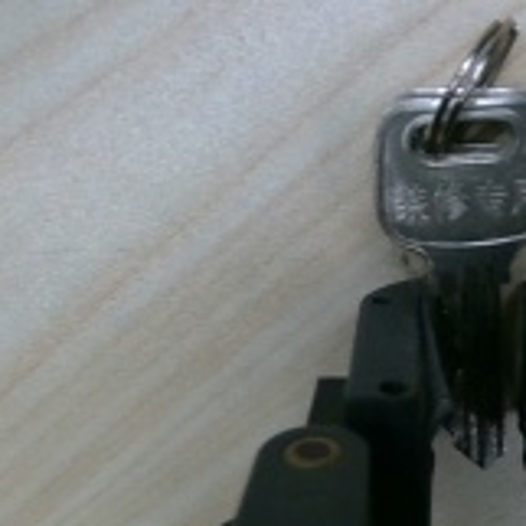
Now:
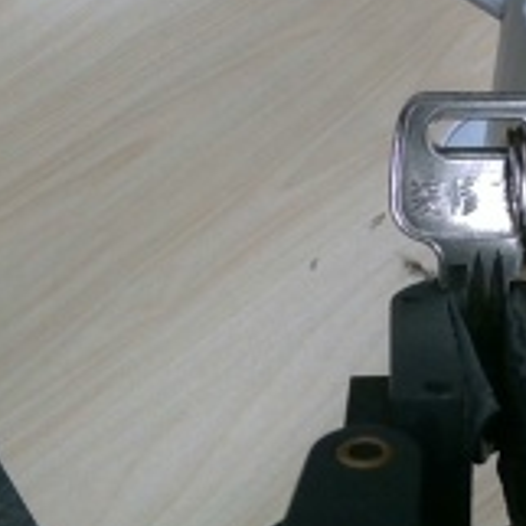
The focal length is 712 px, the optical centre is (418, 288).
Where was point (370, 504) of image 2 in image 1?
on the gripper
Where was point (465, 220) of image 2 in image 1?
moved
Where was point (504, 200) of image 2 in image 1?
moved
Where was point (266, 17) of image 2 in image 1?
out of view
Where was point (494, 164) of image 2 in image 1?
moved
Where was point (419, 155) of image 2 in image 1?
moved
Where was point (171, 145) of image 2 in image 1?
out of view
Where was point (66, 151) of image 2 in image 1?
out of view
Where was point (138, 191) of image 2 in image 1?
out of view
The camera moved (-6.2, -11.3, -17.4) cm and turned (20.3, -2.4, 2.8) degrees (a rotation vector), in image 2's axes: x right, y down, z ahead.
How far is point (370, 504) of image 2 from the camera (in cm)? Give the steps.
In image 1: it moves with the camera, so can't triangulate
Depth ~ 6.4 cm
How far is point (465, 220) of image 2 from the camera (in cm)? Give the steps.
In image 1: it moved, so can't triangulate
Depth ~ 11.7 cm
